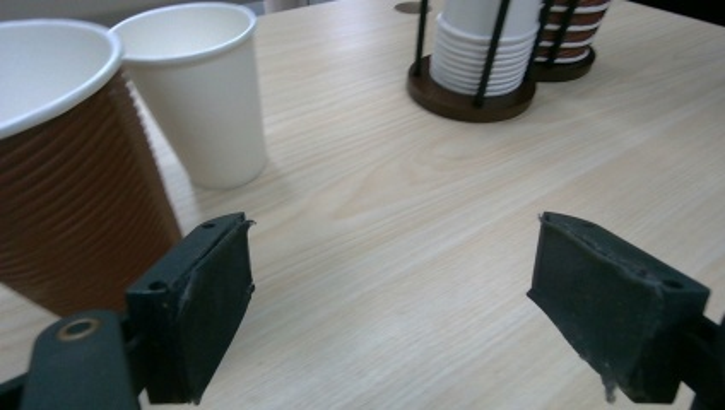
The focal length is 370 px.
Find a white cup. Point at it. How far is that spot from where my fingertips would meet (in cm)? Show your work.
Where the fingertips would meet: at (396, 226), depth: about 11.2 cm
White cup: at (200, 94), depth: about 18.3 cm
Forward = object depth - fingertip depth = 18.3 - 11.2 = 7.1 cm
Right of the fingertips: about -9.0 cm
Down from the fingertips: about -6.1 cm
Distance = sqrt(forward^2 + right^2 + down^2) = sqrt(7.1^2 + (-9.0)^2 + (-6.1)^2) = 13.0 cm
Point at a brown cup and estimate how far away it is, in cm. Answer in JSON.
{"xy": [69, 171], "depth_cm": 11.0}
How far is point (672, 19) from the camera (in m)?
0.44
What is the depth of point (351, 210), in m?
0.22
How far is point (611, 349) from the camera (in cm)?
7.3
